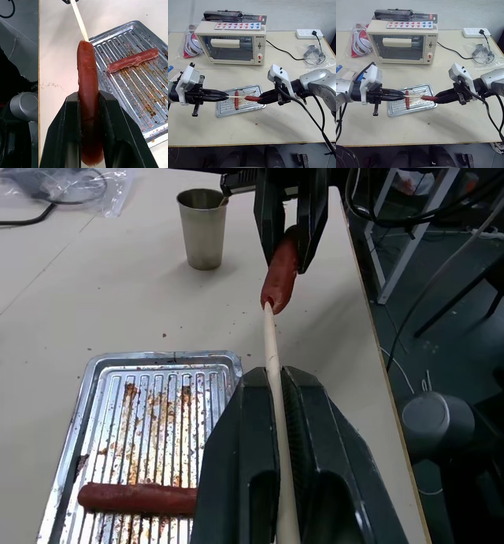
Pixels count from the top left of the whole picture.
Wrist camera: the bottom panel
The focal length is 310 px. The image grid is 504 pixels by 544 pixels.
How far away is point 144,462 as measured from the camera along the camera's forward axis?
235mm

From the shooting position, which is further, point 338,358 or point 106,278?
point 106,278

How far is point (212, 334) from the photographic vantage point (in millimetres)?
332

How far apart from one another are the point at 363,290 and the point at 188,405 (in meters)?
0.277

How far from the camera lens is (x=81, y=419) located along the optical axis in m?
0.255

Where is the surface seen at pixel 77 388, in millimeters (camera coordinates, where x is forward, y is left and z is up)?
(276, 155, -29)

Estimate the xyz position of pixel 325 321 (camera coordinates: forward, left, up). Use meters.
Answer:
(0.358, -0.087, 0.041)

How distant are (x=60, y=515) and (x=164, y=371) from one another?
13.8 cm

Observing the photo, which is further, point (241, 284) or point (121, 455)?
point (241, 284)

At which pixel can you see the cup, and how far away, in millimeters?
[203,227], 375 millimeters

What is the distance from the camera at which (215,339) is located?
328mm

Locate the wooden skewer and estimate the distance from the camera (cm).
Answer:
(271, 348), 10.9 cm

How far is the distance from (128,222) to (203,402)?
0.367 m

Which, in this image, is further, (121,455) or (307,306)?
(307,306)

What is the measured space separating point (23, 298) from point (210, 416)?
27.3 centimetres

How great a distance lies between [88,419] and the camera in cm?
25.6

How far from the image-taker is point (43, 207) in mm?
494

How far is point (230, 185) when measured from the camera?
0.296m

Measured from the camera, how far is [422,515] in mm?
224
